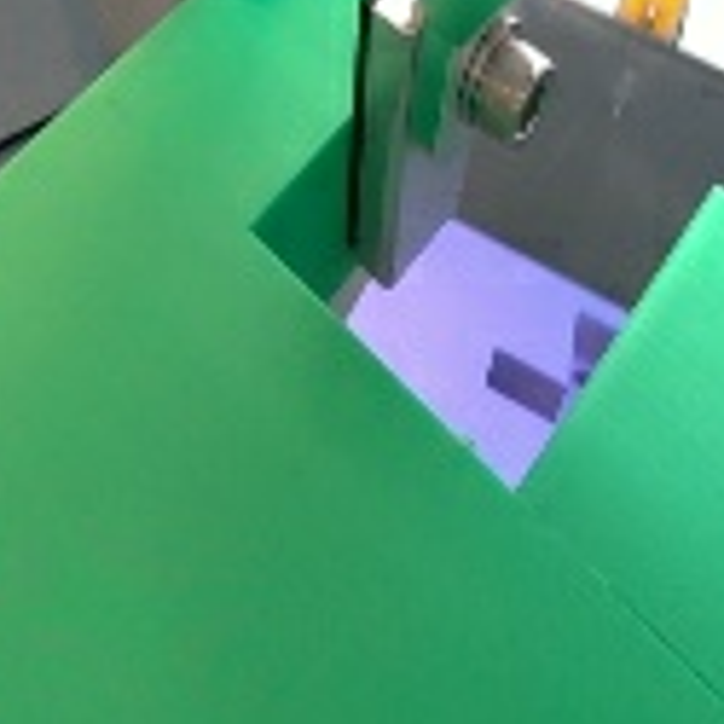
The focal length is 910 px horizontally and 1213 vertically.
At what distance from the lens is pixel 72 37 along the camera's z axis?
0.597 meters

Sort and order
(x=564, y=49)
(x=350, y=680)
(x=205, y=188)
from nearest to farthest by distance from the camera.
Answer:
1. (x=350, y=680)
2. (x=205, y=188)
3. (x=564, y=49)

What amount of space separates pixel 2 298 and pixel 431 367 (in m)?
0.298

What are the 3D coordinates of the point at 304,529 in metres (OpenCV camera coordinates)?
(-0.006, 0.013, 0.097)

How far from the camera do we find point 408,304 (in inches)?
16.88

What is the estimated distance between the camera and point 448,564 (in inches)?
3.81

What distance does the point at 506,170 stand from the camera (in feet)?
1.929

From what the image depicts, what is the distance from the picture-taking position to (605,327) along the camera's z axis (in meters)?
0.493

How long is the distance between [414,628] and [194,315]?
3.7 centimetres

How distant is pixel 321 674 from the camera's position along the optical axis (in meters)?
0.092

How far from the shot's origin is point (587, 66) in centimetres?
56.7

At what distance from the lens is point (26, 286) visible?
108 millimetres

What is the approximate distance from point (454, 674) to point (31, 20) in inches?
21.81

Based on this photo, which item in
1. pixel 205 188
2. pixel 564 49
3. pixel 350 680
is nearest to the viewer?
pixel 350 680

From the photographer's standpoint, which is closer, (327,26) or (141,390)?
(141,390)

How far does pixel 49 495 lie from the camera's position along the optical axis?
0.098 metres

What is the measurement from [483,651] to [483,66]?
0.178ft

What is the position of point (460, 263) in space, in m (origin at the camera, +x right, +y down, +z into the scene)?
(0.051, -0.039, 0.484)

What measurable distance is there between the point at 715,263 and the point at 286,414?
55 mm

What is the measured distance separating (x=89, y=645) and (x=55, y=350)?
0.089ft

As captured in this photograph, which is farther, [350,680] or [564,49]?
[564,49]

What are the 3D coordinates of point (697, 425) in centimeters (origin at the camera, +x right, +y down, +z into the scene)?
(3.7, 0.5, 10.5)

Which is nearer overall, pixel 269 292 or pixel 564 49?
pixel 269 292
